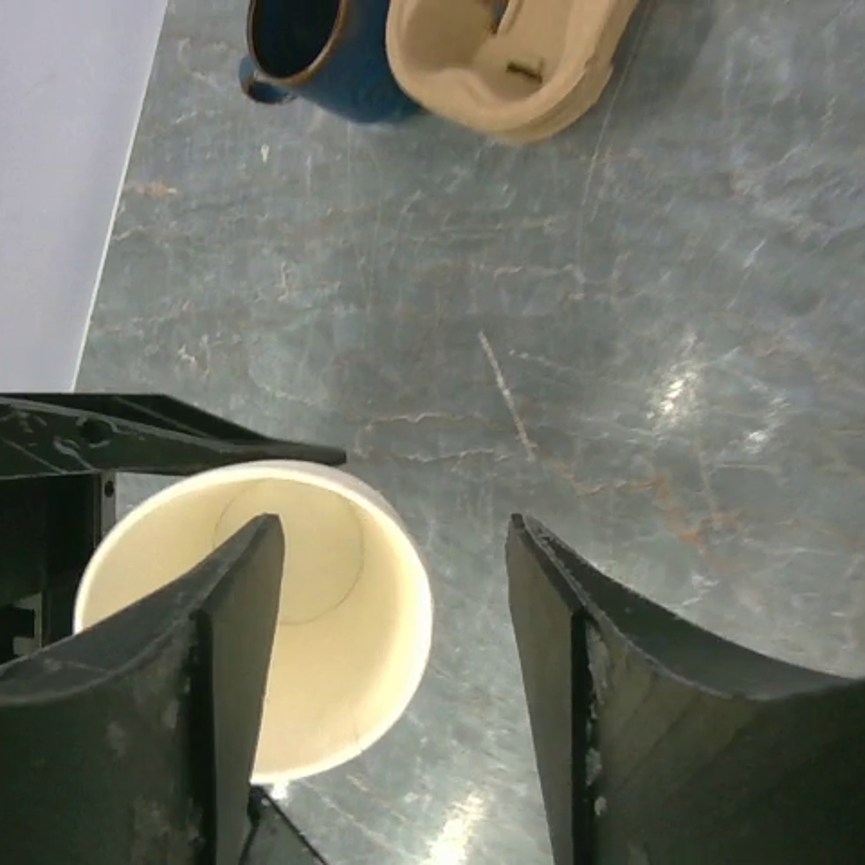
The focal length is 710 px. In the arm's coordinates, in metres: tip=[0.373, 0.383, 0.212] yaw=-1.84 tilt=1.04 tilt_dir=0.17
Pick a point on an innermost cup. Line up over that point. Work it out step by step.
Innermost cup: pixel (321, 521)
Spot straight below the gripper: (662, 491)
Offset right in the image ≈ -0.071 m
Offset up in the image ≈ -0.005 m
Image right, in the arm's axes = (cos(yaw), sin(yaw)) = (cos(-1.84), sin(-1.84)) = (-0.266, -0.964)
Image up, in the arm's axes = (-sin(yaw), cos(yaw)) = (0.964, -0.266)
Move = offset right * image right + offset up * image up = -0.071 * (-0.266, -0.964) + (-0.005) * (0.964, -0.266) = (0.014, 0.070) m
Goal = tip + move = (0.373, 0.383) + (0.014, 0.070) = (0.387, 0.453) m
Length of the move = sqrt(0.014^2 + 0.070^2) = 0.071 m
Lined up before the move (within 0.02 m)? 0.071 >= 0.02, so no
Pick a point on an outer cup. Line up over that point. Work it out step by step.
Outer cup: pixel (354, 631)
Spot straight below the gripper: (662, 491)
Offset right in the image ≈ -0.058 m
Offset up in the image ≈ -0.040 m
Image right, in the arm's axes = (cos(yaw), sin(yaw)) = (cos(-1.84), sin(-1.84)) = (-0.266, -0.964)
Image up, in the arm's axes = (-sin(yaw), cos(yaw)) = (0.964, -0.266)
Move = offset right * image right + offset up * image up = -0.058 * (-0.266, -0.964) + (-0.040) * (0.964, -0.266) = (-0.023, 0.067) m
Goal = tip + move = (0.373, 0.383) + (-0.023, 0.067) = (0.350, 0.450) m
Length of the move = sqrt((-0.023)^2 + 0.067^2) = 0.071 m
Lined up before the move (within 0.02 m)? 0.071 >= 0.02, so no
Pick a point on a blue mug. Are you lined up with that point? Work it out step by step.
Blue mug: pixel (292, 45)
Spot straight below the gripper: (662, 491)
Offset right in the image ≈ -0.158 m
Offset up in the image ≈ 0.223 m
Image right, in the arm's axes = (cos(yaw), sin(yaw)) = (cos(-1.84), sin(-1.84)) = (-0.266, -0.964)
Image up, in the arm's axes = (-sin(yaw), cos(yaw)) = (0.964, -0.266)
Move = offset right * image right + offset up * image up = -0.158 * (-0.266, -0.964) + 0.223 * (0.964, -0.266) = (0.257, 0.093) m
Goal = tip + move = (0.373, 0.383) + (0.257, 0.093) = (0.630, 0.476) m
Length of the move = sqrt(0.257^2 + 0.093^2) = 0.273 m
Lined up (within 0.02 m)? 0.273 >= 0.02, so no
